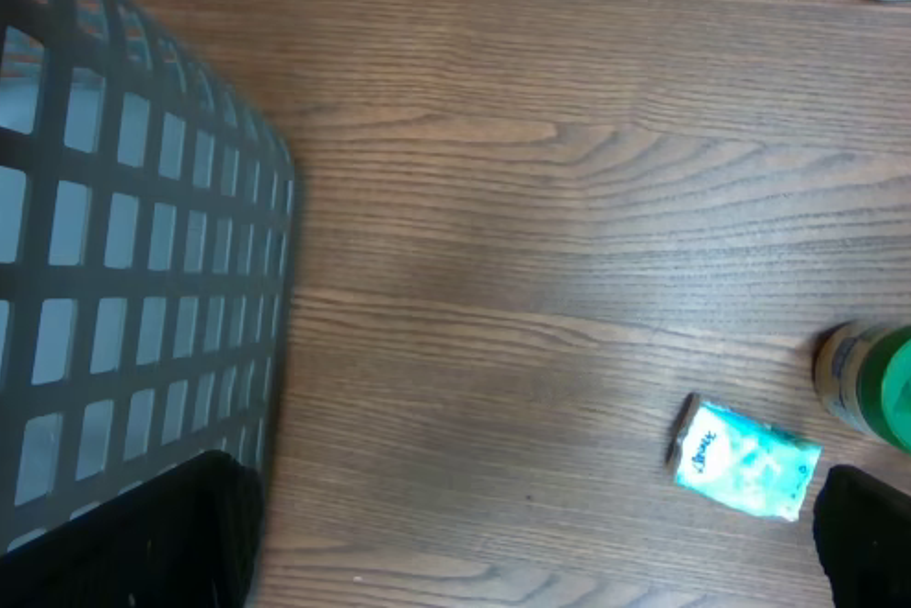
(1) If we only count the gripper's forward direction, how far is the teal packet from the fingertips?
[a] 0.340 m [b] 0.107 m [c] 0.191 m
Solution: [c] 0.191 m
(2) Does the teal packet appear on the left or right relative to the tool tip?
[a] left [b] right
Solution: [b] right
